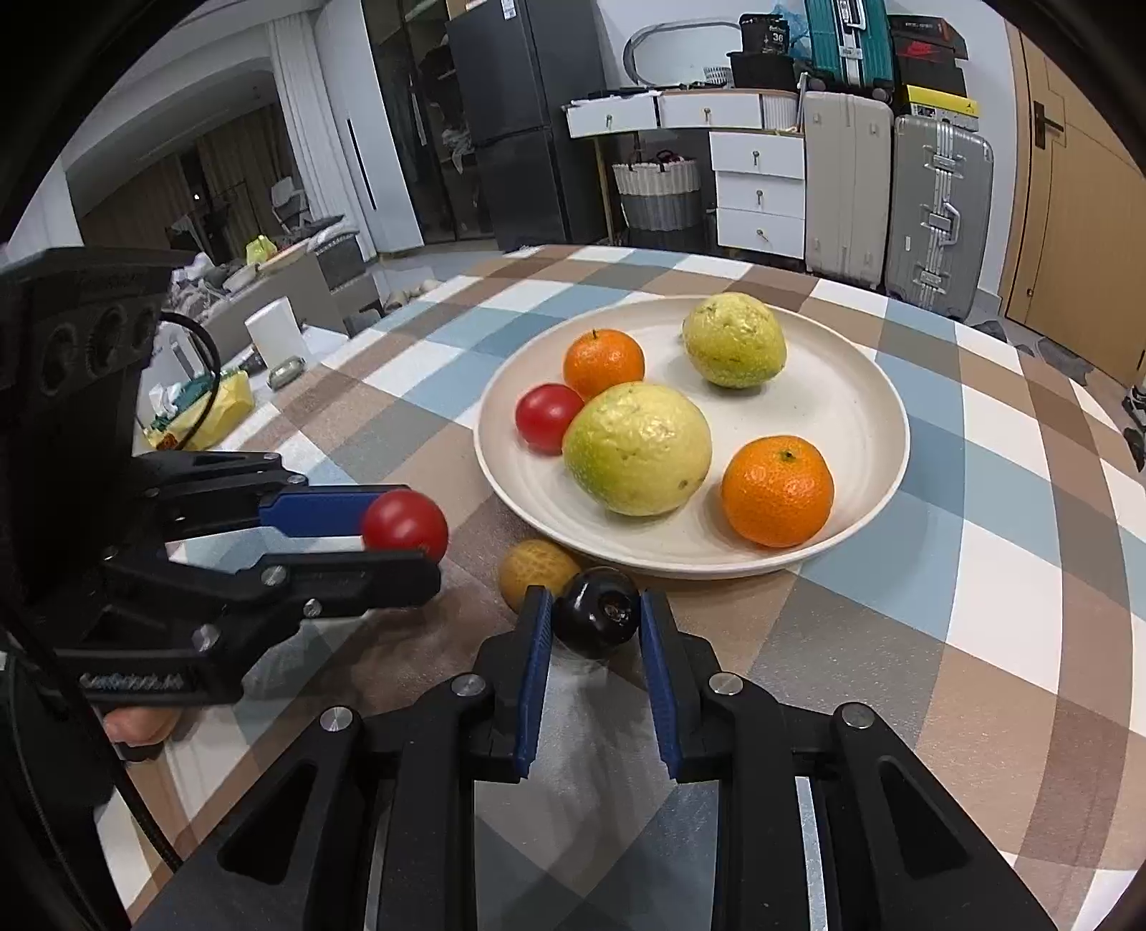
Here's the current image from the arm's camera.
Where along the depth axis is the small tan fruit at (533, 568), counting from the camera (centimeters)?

14

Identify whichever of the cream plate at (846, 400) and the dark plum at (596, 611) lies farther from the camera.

cream plate

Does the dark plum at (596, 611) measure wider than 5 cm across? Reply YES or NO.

NO

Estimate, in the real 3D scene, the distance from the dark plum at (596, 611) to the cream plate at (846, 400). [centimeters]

17

